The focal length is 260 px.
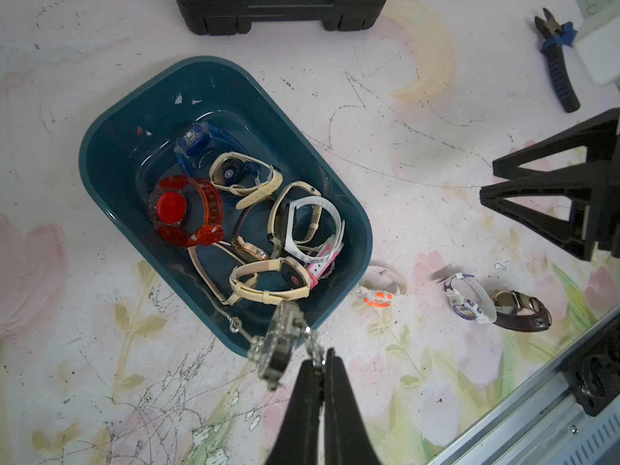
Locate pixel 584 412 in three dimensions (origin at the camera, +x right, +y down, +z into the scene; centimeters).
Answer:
(36.3, 22.2, 33.3)

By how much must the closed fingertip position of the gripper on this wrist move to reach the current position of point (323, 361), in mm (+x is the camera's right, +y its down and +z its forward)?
(1, -5, -3)

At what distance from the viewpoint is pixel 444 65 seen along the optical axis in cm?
35.4

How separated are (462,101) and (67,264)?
50.0cm

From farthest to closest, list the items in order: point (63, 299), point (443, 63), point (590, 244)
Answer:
point (443, 63)
point (63, 299)
point (590, 244)

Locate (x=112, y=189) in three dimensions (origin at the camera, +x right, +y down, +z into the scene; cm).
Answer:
(-17.3, -3.6, 23.6)

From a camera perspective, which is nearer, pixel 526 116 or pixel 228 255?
pixel 228 255

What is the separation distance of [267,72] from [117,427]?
378mm

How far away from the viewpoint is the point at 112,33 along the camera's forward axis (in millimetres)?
287

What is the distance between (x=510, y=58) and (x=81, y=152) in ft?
1.78

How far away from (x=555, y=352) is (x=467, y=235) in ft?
0.63

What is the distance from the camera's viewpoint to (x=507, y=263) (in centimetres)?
34.2

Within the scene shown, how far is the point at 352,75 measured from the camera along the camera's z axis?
0.33 m

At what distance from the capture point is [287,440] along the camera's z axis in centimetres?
6.3

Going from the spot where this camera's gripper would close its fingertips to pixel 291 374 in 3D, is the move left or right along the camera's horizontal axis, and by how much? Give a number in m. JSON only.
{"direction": "left", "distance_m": 0.023}

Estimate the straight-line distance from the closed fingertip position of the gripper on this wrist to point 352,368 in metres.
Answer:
0.23

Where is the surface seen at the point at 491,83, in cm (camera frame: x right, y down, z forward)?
(26.5, -20.3, 36.5)

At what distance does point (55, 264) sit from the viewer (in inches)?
10.24

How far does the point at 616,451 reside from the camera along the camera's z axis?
33.5 centimetres

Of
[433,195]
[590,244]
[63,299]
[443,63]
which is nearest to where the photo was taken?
[590,244]

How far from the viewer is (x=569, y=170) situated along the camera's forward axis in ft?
0.53

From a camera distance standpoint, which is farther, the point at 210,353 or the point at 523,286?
the point at 523,286

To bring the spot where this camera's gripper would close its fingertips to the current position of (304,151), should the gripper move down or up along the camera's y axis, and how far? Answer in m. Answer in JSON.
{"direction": "up", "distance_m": 0.121}

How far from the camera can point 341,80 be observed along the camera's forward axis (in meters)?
0.33

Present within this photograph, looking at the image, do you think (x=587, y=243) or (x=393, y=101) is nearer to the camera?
(x=587, y=243)

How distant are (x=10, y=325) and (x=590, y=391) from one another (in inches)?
25.52

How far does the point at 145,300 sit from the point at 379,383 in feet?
0.87
